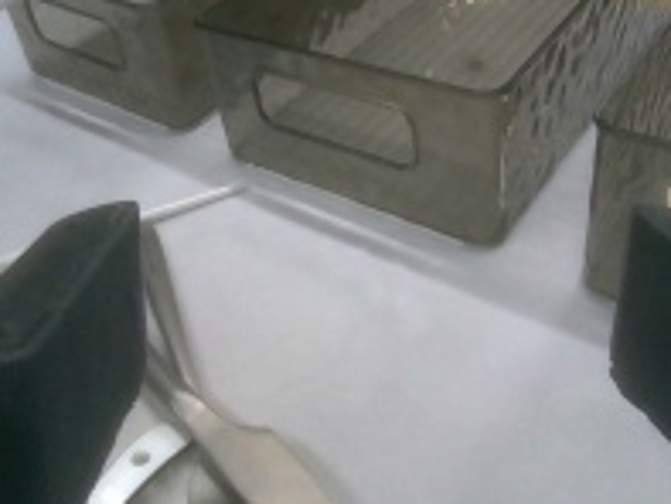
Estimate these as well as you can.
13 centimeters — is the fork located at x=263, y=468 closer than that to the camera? no
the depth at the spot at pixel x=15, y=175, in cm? 39.0 centimeters
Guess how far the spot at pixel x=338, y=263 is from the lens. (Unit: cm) 31.4 centimeters
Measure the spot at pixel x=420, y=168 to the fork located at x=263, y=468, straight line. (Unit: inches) 5.2 inches
